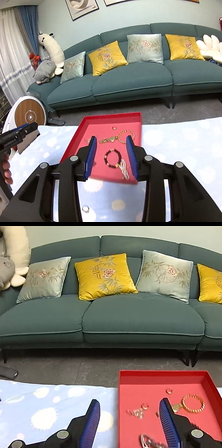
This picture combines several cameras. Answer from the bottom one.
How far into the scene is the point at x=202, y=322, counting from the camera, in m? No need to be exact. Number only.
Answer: 0.84
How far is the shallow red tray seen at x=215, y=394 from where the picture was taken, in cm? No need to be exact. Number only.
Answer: 31
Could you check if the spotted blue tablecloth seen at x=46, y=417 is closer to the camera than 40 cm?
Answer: Yes
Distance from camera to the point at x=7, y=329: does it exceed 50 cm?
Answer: Yes
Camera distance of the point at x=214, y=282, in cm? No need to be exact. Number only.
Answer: 107
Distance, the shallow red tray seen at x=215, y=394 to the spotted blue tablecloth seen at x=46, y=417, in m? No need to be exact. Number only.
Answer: 0.40
